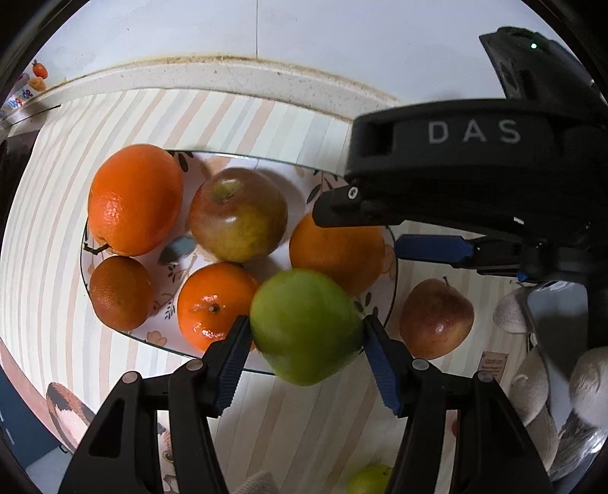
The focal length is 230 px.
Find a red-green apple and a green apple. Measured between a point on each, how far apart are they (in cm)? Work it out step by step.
Red-green apple: at (238, 215), depth ~ 12.4 cm
Green apple: at (304, 327), depth ~ 9.2 cm
Gap in the image plane ~ 6.4 cm
Depth gap = 12.4 - 9.2 = 3.2 cm
Total distance = sqrt(gap in the image plane**2 + depth gap**2) = sqrt(6.4**2 + 3.2**2) = 7.2 cm
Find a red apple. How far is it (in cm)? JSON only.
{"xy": [437, 319], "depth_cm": 14.1}
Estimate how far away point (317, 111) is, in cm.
21.5
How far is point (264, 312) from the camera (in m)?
0.096
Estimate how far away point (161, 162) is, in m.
0.121
